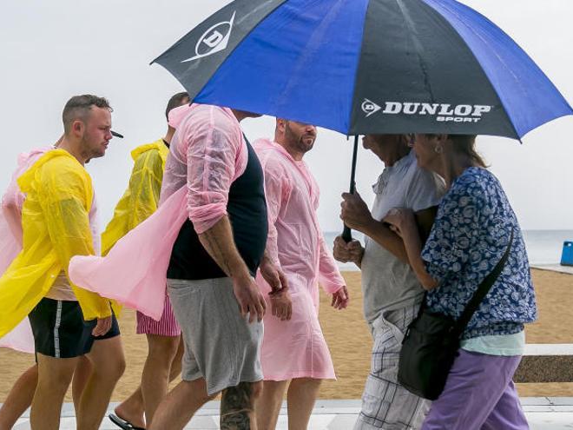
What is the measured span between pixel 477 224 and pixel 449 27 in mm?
738

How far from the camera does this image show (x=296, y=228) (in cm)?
494

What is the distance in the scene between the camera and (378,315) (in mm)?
3697

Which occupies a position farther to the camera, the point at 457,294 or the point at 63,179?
the point at 63,179

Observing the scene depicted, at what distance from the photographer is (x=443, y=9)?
358 centimetres

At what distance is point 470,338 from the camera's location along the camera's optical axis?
3.19 meters

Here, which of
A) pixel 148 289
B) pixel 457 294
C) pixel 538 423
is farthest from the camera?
pixel 538 423

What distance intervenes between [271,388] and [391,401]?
139cm

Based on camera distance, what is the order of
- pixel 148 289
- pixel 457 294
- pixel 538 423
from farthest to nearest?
pixel 538 423 → pixel 148 289 → pixel 457 294

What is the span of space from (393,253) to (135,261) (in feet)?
3.34

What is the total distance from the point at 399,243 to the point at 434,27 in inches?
30.0

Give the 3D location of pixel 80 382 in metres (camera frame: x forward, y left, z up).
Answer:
(5.28, 1.09, -0.89)

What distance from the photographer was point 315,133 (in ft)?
16.8

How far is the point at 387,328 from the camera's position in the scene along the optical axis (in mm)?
3632

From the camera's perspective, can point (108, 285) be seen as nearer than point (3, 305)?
Yes

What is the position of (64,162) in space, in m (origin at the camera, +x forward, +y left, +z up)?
(4.65, 1.03, 0.24)

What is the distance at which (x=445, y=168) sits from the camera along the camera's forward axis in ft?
11.1

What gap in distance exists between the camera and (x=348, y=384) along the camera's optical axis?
830 cm

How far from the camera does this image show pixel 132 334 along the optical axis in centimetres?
1222

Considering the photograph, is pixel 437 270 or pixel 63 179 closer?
pixel 437 270

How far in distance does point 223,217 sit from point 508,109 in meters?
1.08

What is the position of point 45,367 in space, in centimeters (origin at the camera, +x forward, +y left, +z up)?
(470, 113, -71)

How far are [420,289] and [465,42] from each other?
899 millimetres
